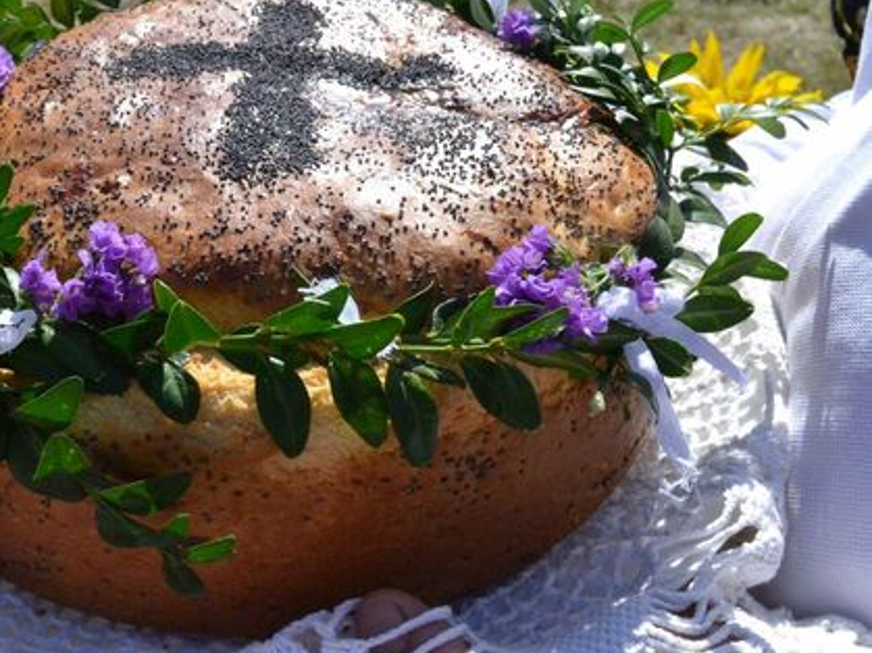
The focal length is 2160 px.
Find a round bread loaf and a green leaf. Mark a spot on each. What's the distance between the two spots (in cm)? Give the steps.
Round bread loaf: at (313, 198), depth: about 86.9 cm
Green leaf: at (284, 406), depth: about 80.3 cm
Difference across the image: about 7.9 cm
Depth difference = 86.9 - 80.3 = 6.6 cm
Distance = sqrt(difference across the image^2 + depth difference^2) = sqrt(7.9^2 + 6.6^2) = 10.3 cm
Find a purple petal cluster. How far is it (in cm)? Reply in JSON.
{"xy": [96, 277], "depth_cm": 82.2}
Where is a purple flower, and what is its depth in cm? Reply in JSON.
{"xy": [546, 288], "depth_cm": 83.4}
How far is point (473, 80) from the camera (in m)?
0.954
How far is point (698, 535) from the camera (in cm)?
91.0
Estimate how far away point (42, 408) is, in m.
0.794
